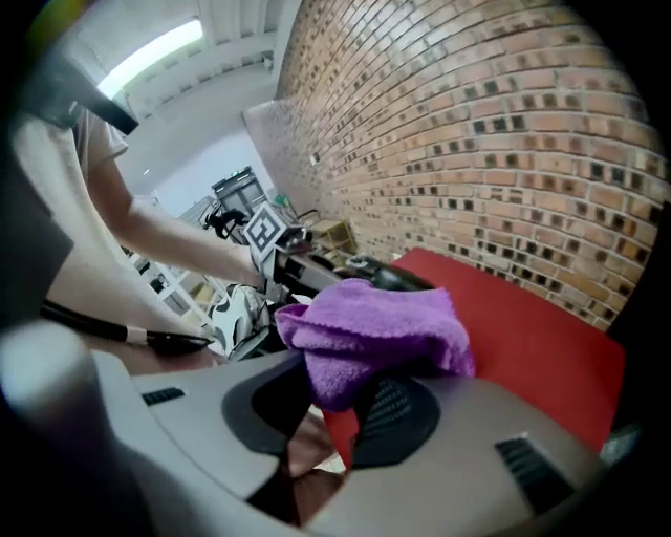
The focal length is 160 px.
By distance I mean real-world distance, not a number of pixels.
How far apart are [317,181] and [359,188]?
932 millimetres

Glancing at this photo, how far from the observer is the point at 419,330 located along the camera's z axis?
7.1 cm

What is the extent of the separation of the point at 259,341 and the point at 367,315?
2.394ft

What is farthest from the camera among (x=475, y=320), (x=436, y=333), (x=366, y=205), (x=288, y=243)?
(x=366, y=205)

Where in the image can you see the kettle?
(393, 277)

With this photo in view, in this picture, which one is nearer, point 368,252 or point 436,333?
point 436,333

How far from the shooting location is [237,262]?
0.772 feet

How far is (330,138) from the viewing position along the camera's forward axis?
3.643 feet

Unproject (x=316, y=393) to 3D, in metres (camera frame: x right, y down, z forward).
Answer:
(-0.010, 0.078, 0.080)

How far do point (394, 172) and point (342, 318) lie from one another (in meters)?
0.974

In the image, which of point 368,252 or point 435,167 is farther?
point 368,252

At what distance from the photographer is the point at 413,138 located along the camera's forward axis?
56.9 centimetres

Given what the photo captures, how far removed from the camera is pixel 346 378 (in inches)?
2.99

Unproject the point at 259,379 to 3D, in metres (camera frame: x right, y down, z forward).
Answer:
(-0.033, 0.051, 0.058)

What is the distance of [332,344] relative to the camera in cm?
8.0

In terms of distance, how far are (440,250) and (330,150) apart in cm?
119.6

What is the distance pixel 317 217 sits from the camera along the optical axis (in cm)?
247.8

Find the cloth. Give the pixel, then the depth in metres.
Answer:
(371, 328), 0.076 metres

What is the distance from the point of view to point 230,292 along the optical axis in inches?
27.07
